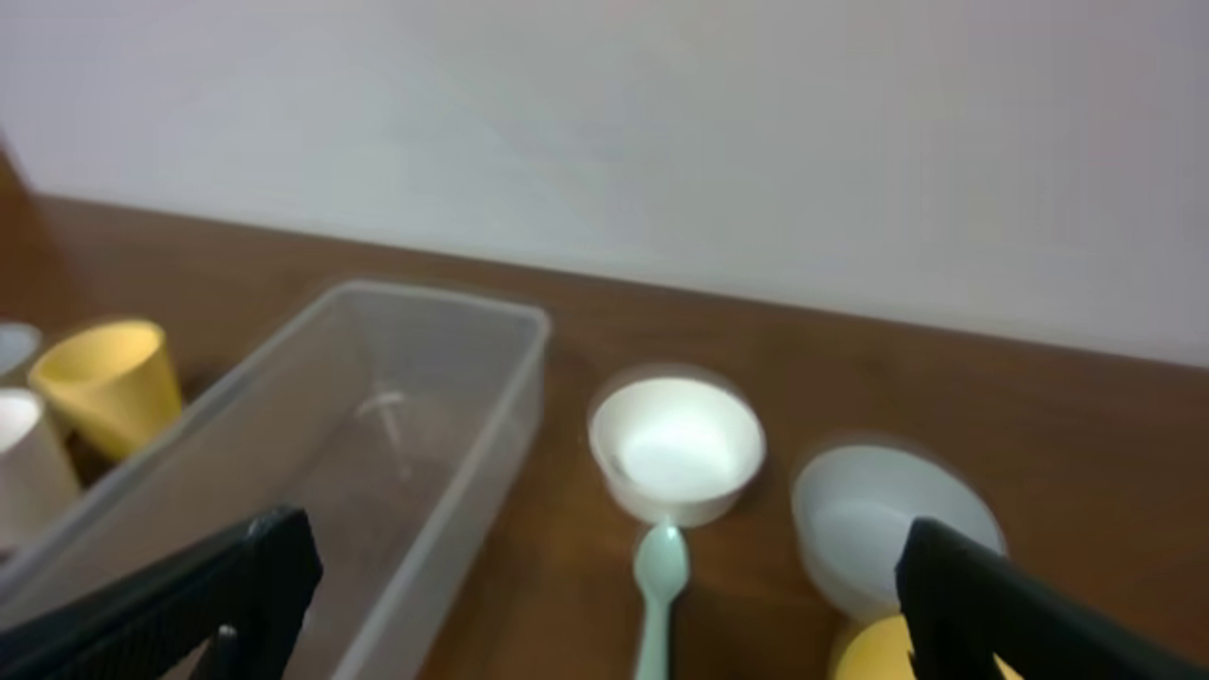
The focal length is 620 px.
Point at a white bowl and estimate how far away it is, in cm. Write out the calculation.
Pixel: (866, 488)
Edge pixels: (805, 562), (956, 479)
Span in the image = sqrt((956 - 805)**2 + (562 - 479)**2) = 172 px
Real span ~ 11.3 cm
Distance from the camera = focal length * real span / span in the image = 620 * 11.3 / 172 = 40.7 cm
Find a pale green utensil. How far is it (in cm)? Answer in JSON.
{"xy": [662, 560], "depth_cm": 38.7}
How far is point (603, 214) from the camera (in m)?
0.619
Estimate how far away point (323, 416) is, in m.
0.471
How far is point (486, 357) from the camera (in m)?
0.482
